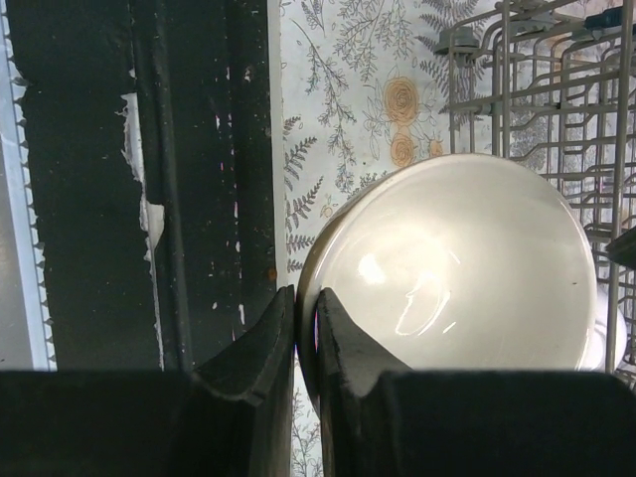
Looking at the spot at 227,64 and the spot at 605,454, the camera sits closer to the spot at 605,454.
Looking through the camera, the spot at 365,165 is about 13.7 inches away.
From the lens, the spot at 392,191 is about 5.5 inches away.
